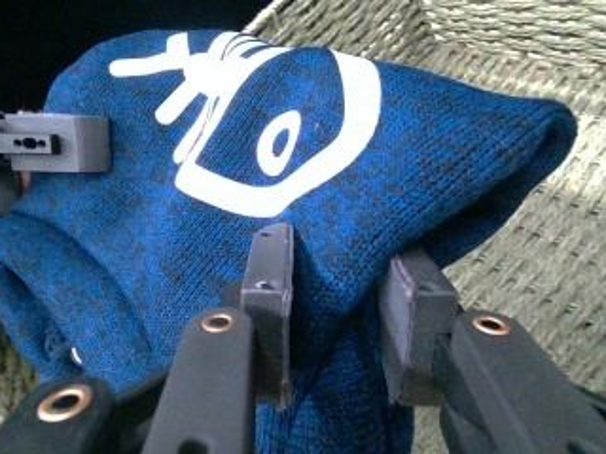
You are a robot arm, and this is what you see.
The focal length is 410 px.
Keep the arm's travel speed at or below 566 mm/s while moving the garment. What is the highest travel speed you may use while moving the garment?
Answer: You may travel at up to 566 mm/s.
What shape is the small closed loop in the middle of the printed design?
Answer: It is an oval ring, a bit like a teardrop.
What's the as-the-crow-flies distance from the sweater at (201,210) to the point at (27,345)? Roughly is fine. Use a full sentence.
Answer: The real-world distance between the sweater at (201,210) and the point at (27,345) is approximately 4 inches.
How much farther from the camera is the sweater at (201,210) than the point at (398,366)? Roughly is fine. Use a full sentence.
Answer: The difference in camera distance, the sweater at (201,210) minus the point at (398,366), is 2 inches.
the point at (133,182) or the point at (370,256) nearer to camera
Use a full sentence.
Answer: Of the point at (133,182) and the point at (370,256), the lower depth value goes to the point at (370,256).
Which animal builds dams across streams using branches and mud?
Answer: A beaver
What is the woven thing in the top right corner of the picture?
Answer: A woven basket
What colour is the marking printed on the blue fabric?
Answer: White
